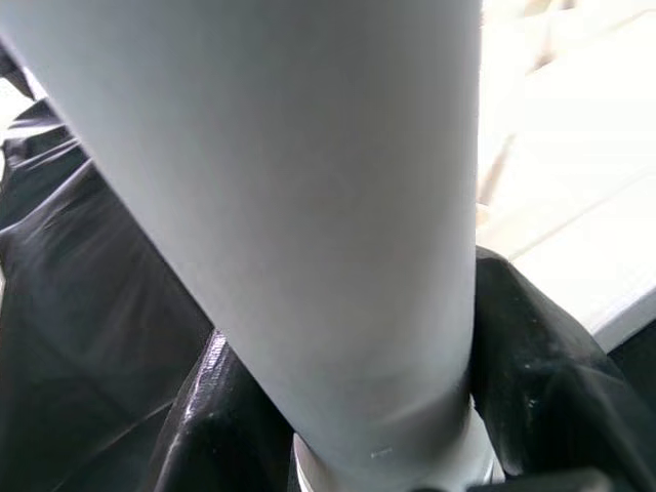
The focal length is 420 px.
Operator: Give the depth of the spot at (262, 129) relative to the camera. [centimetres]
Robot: roughly 4.4 centimetres
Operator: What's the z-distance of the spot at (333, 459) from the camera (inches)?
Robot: roughly 2.6 inches
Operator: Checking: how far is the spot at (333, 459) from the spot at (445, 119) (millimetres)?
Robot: roughly 55 millimetres
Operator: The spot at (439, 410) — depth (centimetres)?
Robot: roughly 6.3 centimetres
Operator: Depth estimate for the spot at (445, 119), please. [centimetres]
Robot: roughly 4.8 centimetres
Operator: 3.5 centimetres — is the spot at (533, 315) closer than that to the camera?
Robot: no
